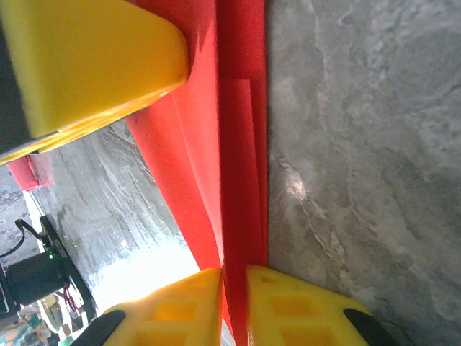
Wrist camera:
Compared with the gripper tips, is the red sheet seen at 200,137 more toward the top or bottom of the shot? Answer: top
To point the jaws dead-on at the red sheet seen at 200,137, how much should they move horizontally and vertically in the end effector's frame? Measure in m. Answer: 0.010 m left, 0.046 m up
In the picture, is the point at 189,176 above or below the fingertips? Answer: above
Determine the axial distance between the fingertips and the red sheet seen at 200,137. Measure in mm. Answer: 11 mm
